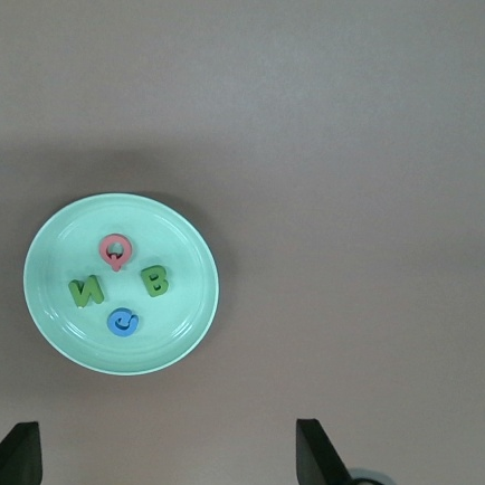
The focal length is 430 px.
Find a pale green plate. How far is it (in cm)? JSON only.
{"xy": [55, 251], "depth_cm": 44.5}
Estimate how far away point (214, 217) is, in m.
0.443
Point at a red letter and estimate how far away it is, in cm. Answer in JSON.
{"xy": [114, 251], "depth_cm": 44.9}
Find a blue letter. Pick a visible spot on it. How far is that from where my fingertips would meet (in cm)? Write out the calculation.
Where the fingertips would meet: pixel (168, 427), depth: about 16.4 cm
Blue letter: pixel (124, 322), depth: about 47.2 cm
Forward = object depth - fingertip depth = 47.2 - 16.4 = 30.8 cm
Right of the fingertips: about -6.8 cm
Down from the fingertips: about -0.3 cm
Total distance = sqrt(forward^2 + right^2 + down^2) = sqrt(30.8^2 + (-6.8)^2 + (-0.3)^2) = 31.5 cm
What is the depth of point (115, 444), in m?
0.531
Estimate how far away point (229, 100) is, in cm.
40.7
